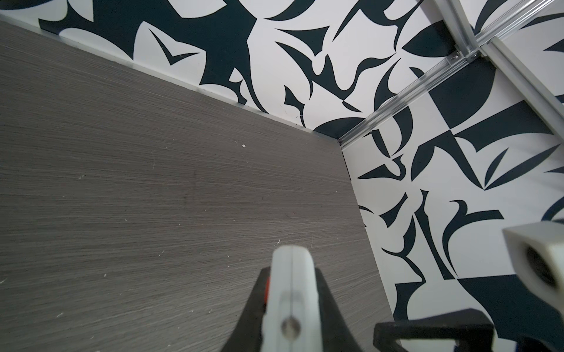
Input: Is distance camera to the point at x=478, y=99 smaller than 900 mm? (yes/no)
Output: yes
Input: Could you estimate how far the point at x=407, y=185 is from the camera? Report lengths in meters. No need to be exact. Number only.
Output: 0.59
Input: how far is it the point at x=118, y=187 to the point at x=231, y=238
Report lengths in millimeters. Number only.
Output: 181
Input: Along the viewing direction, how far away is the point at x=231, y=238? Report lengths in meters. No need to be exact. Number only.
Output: 0.35
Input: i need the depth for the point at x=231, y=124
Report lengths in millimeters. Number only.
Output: 456
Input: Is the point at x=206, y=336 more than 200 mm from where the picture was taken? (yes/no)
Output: yes
